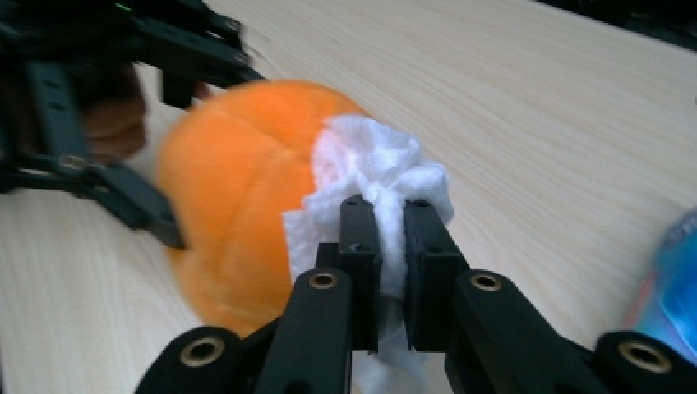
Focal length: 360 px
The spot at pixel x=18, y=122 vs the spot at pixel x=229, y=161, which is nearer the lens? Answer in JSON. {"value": "spot at pixel x=229, y=161"}
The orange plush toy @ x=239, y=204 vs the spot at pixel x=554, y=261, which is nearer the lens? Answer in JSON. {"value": "orange plush toy @ x=239, y=204"}
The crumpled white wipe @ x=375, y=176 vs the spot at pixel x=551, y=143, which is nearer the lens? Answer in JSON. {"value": "crumpled white wipe @ x=375, y=176"}
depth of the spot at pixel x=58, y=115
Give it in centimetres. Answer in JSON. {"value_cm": 12.5}
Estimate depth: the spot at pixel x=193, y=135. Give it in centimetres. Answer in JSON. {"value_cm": 11.9}
